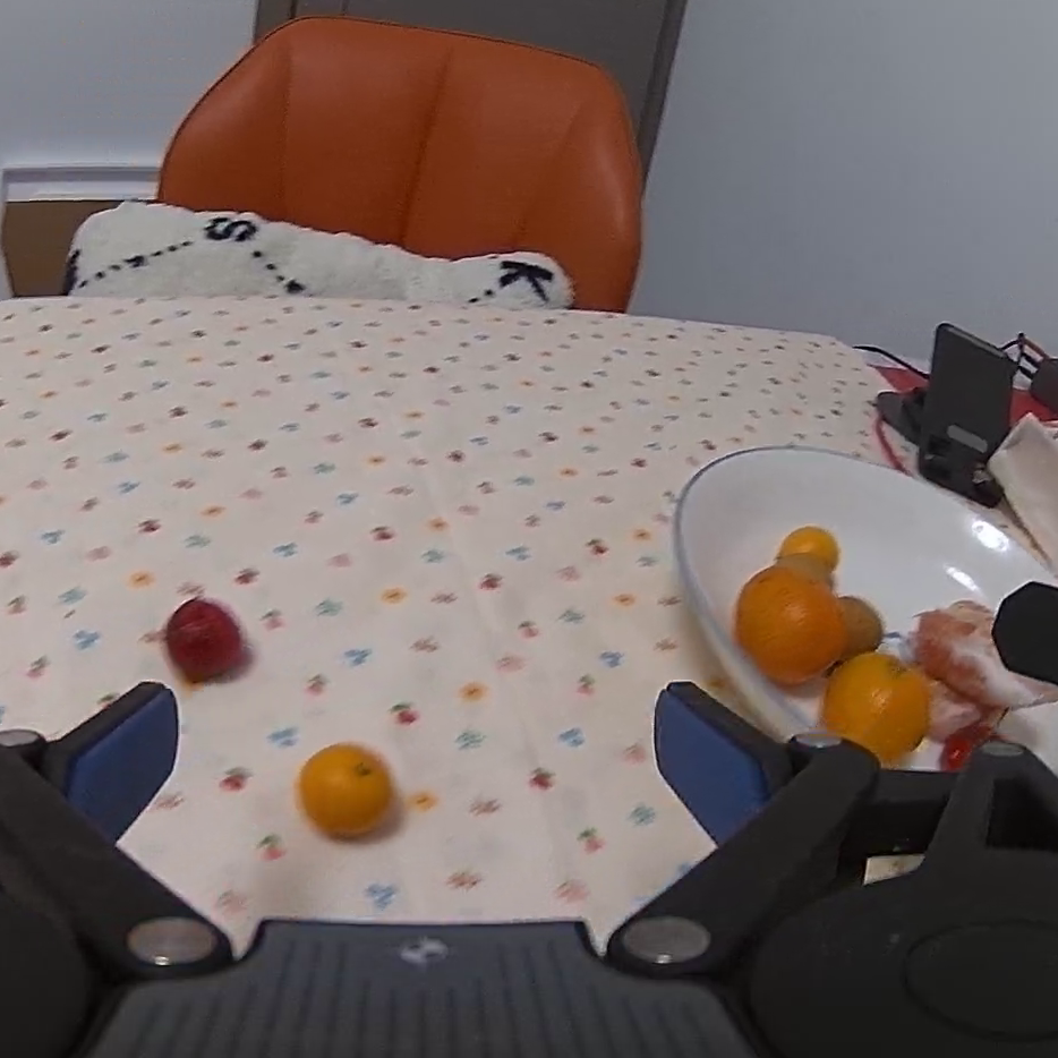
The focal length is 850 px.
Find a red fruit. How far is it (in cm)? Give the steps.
Pixel: (204, 639)
Endpoints: (186, 602), (219, 676)
Size in pixels = sqrt((219 - 186)^2 + (676 - 602)^2) = 81 px
True size ≈ 2.4 cm
Depth = focal length * true size / size in pixels = 850 * 2.4 / 81 = 25.2 cm
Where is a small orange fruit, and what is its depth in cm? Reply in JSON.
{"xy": [343, 787], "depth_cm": 20.5}
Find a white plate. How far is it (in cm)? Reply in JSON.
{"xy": [915, 547], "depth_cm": 34.0}
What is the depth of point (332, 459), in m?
0.363
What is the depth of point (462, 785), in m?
0.233
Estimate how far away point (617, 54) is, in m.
1.603
